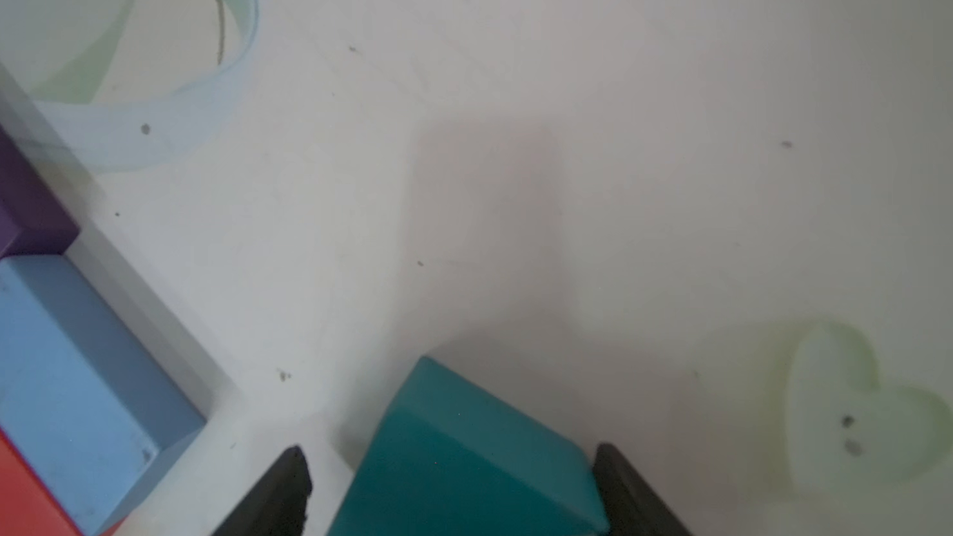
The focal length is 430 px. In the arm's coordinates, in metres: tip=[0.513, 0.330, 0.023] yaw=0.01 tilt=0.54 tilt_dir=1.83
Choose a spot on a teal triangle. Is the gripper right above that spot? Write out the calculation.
Teal triangle: pixel (473, 485)
Where the gripper would land: (450, 464)
Offset right in the image ≈ 0.007 m
Offset up in the image ≈ 0.005 m (measured parallel to the ground, though from here the point appears below the landing spot)
Image right, in the arm's axes = (cos(yaw), sin(yaw)) = (cos(0.01), sin(0.01)) = (1.000, 0.010)
Image up, in the arm's axes = (-sin(yaw), cos(yaw)) = (-0.010, 1.000)
Move = offset right × image right + offset up × image up = 0.007 × (1.000, 0.010) + 0.005 × (-0.010, 1.000) = (0.007, 0.005) m
Goal = tip + move = (0.513, 0.330) + (0.007, 0.005) = (0.520, 0.335) m
Distance to move = √(0.007² + 0.005²) = 0.009 m
Lined up (within 0.02 m)? 0.009 < 0.02, so yes
